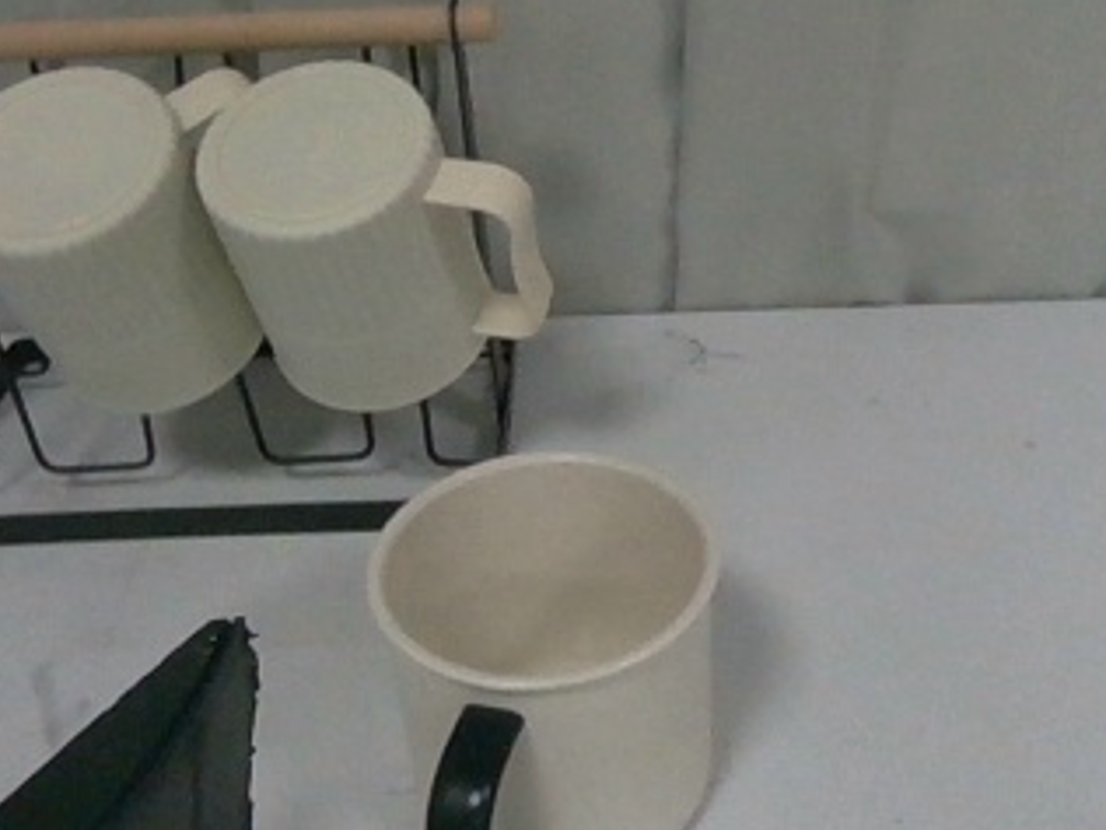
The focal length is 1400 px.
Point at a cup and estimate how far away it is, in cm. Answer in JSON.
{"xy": [547, 579], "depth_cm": 43.7}
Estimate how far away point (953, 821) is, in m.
0.403
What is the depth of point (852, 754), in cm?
42.4
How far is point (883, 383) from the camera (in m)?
0.597
